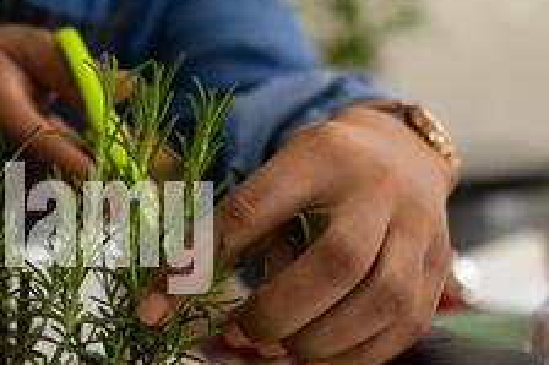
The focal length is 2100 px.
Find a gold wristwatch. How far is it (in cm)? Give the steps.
Position in the image: (425, 131)
Endpoints: (373, 101), (459, 160)
Size in pixels = √((459 - 373)² + (160 - 101)²) = 104 px
True size ≈ 4.1 cm
Depth = focal length · true size / size in pixels = 2100 · 4.1 / 104 = 82.8 cm
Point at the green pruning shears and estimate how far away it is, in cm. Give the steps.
Position in the image: (96, 106)
Endpoints: (64, 28), (131, 180)
Size in pixels = √((131 - 64)² + (180 - 28)²) = 166 px
True size ≈ 5.9 cm
Depth = focal length · true size / size in pixels = 2100 · 5.9 / 166 = 74.6 cm
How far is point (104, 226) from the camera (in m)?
0.72
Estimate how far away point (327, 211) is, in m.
0.75
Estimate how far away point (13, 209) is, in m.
0.73
